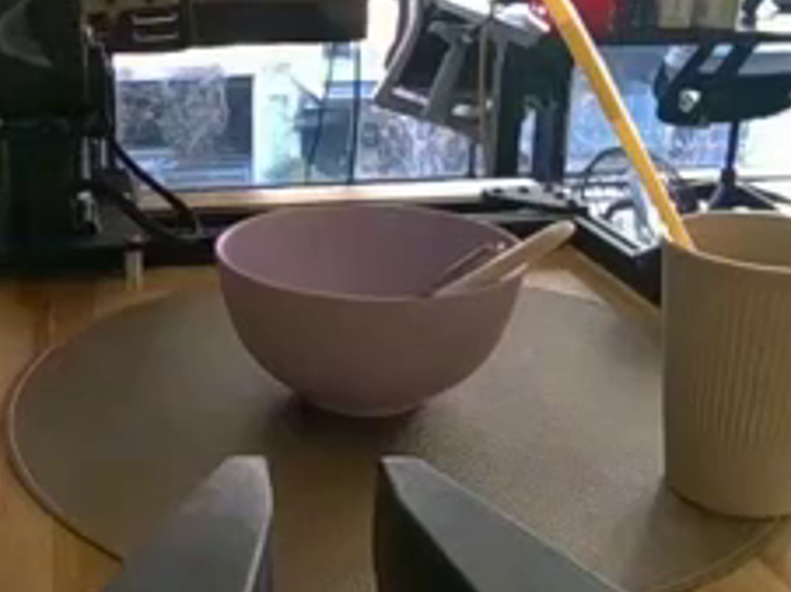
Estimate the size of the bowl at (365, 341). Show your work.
True size ~ 12.6 cm
Edge pixels: (229, 310), (512, 310)
Size in the image = 512 - 229 = 283 px
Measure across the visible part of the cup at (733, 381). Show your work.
True size ~ 12.3 cm
Edge pixels: (693, 504), (788, 218)
Size in the image = sqrt((788 - 693)**2 + (504 - 218)**2) = 301 px
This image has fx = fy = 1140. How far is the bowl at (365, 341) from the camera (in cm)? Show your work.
Distance from the camera = focal length * true size / size in the image = 1140 * 12.6 / 283 = 50.8 cm
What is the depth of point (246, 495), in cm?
9.4
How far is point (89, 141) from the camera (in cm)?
77.6
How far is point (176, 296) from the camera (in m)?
0.69
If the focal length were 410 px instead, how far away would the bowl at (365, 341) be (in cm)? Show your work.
Distance from the camera = focal length * true size / size in the image = 410 * 12.6 / 283 = 18.3 cm
